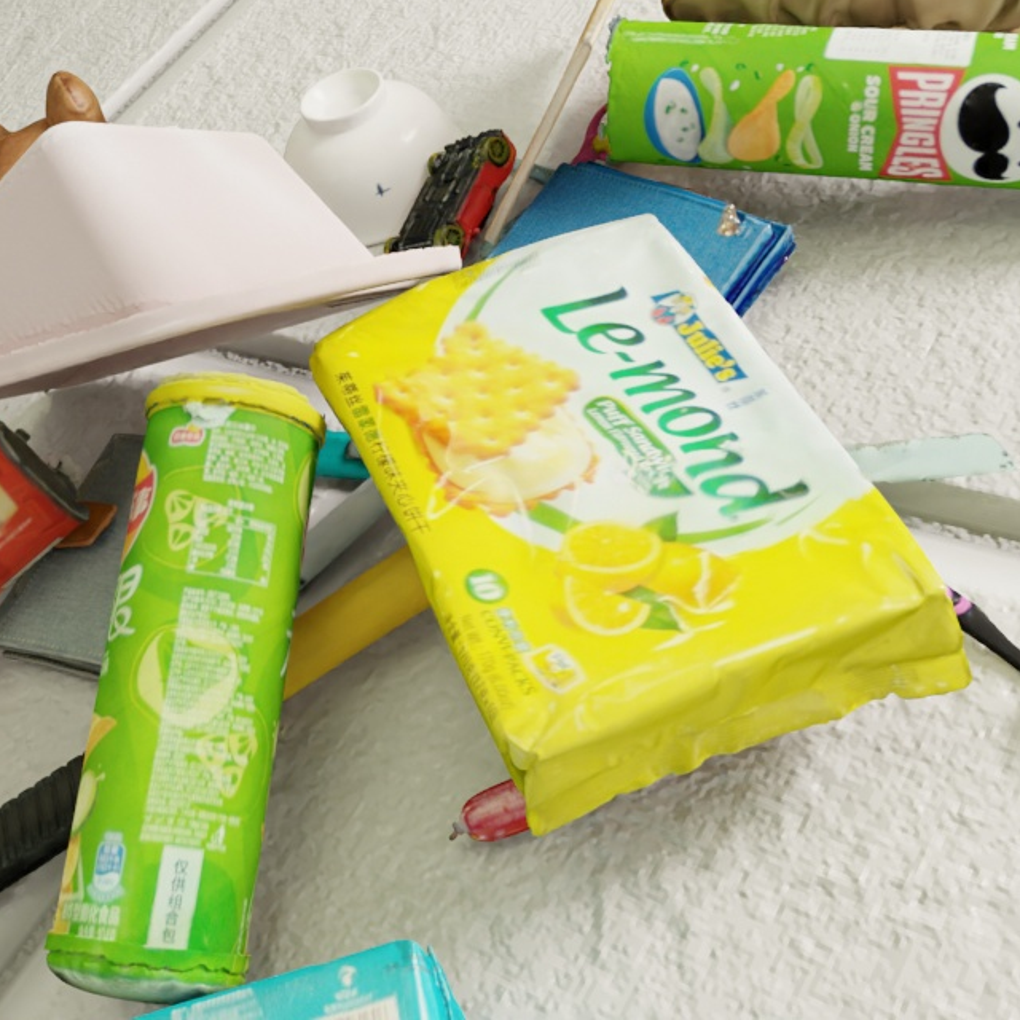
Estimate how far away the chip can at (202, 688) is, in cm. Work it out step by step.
Edge pixels: (230, 372), (139, 1003)
Real size across the line of sight ≈ 23.4 cm
Apparent size = sqrt((230 - 139)^2 + (1003 - 372)^2) = 638 px
Focal length ≈ 1460 px
Depth = focal length * real size / apparent size = 1460 * 23.4 / 638 = 53.5 cm
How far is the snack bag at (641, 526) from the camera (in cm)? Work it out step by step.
Edge pixels: (511, 250), (750, 748)
Real size across the line of sight ≈ 20.5 cm
Apparent size = sqrt((750 - 511)^2 + (748 - 250)^2) = 552 px
Depth = focal length * real size / apparent size = 1460 * 20.5 / 552 = 54.2 cm
